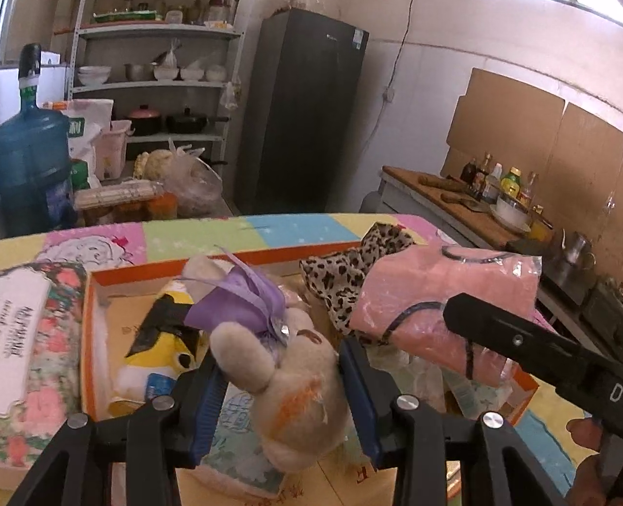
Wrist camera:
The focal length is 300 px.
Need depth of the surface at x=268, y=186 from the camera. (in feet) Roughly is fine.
6 feet.
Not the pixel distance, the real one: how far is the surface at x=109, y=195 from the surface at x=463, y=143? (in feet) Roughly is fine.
5 feet.
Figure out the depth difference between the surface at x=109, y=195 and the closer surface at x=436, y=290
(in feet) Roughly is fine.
2 feet.
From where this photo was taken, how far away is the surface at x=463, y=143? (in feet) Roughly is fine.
4 feet.
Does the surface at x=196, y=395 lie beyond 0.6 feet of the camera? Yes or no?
No.
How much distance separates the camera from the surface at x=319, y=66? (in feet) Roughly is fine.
5 feet.
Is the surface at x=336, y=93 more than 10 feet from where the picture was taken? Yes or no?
No.
